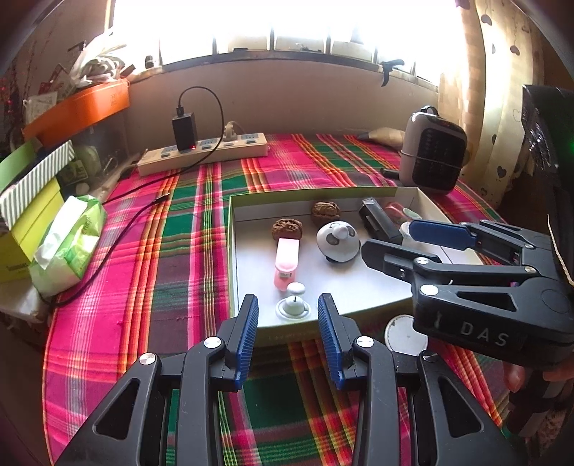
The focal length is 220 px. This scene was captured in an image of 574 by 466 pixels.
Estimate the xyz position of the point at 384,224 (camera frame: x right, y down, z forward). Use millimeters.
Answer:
(100, -19, 210)

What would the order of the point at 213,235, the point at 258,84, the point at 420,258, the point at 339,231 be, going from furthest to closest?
the point at 258,84
the point at 213,235
the point at 339,231
the point at 420,258

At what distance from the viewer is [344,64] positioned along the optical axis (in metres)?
0.411

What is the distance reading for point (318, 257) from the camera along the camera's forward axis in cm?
21.0

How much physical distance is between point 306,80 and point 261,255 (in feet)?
1.569

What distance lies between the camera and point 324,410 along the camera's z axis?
0.379 ft

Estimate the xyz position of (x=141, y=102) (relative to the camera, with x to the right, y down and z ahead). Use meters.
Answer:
(-0.357, -0.350, 0.373)

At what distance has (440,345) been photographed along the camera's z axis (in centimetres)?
14.2

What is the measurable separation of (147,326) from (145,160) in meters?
0.340

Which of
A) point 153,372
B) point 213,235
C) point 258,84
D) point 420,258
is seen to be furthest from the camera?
point 258,84

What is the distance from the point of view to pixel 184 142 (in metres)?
0.350

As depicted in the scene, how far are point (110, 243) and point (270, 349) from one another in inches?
9.25

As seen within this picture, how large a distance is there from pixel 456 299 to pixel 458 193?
422mm

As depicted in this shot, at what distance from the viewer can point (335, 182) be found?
1.045ft

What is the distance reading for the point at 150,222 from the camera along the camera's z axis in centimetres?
24.4

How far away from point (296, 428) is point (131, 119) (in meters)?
0.653

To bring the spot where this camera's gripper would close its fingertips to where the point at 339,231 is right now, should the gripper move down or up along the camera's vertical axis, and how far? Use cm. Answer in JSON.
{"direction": "up", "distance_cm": 4.6}

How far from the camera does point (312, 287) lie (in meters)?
0.186

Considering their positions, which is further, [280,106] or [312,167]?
[280,106]

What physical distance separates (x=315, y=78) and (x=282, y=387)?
0.599 m

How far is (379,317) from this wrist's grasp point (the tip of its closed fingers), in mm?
74

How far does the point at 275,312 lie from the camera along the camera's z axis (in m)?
0.167

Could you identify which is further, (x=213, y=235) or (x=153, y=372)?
(x=213, y=235)

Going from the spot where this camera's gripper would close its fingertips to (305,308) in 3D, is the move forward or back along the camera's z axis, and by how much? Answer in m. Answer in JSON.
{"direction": "forward", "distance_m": 0.023}

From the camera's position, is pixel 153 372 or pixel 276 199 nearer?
pixel 153 372

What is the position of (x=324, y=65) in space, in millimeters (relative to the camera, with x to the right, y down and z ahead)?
(93, -444, 411)

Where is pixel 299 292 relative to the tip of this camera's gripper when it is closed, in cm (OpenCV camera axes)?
(0.9, -0.3, 1.3)
